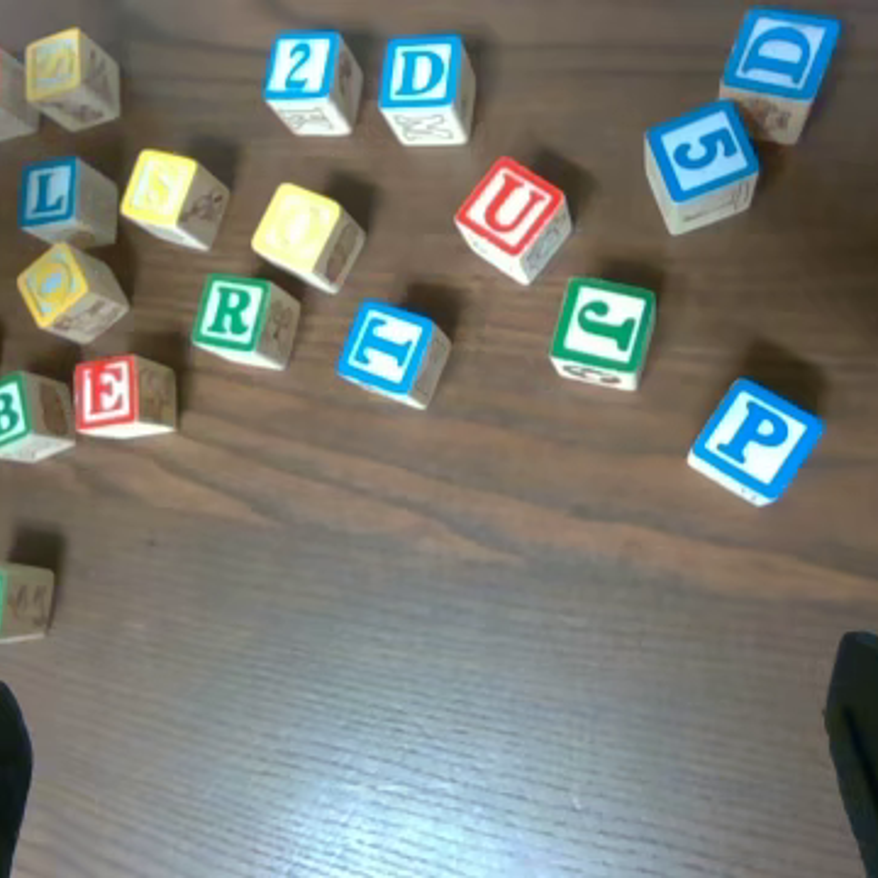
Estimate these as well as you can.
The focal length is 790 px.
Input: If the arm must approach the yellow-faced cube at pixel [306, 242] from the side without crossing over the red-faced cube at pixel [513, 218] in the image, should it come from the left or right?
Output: left
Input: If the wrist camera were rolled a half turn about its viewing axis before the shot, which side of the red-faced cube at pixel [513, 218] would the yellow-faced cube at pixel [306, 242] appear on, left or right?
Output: right
